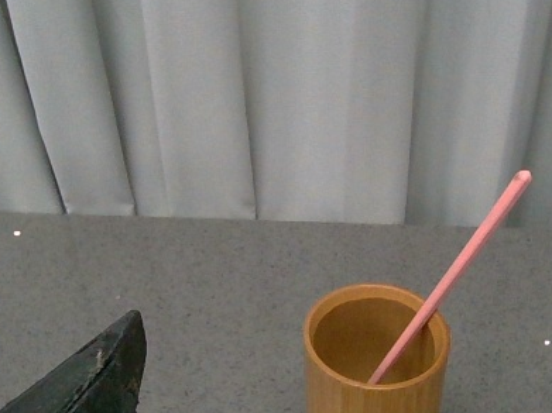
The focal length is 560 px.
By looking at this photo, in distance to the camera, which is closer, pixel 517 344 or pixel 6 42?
pixel 517 344

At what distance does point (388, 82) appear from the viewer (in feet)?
1.784

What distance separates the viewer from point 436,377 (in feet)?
0.944

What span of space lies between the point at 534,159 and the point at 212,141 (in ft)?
1.168

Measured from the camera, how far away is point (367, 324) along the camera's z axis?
34.6 centimetres

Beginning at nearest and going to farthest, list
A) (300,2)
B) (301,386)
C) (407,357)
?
1. (407,357)
2. (301,386)
3. (300,2)

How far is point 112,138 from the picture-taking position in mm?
614

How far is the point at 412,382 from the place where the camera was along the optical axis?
277 millimetres

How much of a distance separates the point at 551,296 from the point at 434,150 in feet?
0.645

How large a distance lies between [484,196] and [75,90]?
17.55 inches

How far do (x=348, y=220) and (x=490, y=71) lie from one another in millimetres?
218

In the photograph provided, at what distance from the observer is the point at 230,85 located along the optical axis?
560 millimetres

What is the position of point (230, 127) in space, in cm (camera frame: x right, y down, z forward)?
(-4.6, -8.1, 58.3)

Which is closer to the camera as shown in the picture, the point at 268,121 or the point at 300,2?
the point at 300,2

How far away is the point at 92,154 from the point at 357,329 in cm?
38.7

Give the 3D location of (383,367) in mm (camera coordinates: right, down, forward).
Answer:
(63, 95, 327)

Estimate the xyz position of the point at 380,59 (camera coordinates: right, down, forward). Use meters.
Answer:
(0.101, -0.141, 0.531)

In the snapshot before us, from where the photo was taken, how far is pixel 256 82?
57.9 cm

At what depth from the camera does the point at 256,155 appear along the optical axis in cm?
62.3

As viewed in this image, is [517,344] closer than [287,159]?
Yes

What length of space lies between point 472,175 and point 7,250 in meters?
0.501

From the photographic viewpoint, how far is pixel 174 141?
59.3cm

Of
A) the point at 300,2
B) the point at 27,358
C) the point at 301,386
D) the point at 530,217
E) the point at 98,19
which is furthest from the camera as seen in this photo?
the point at 530,217
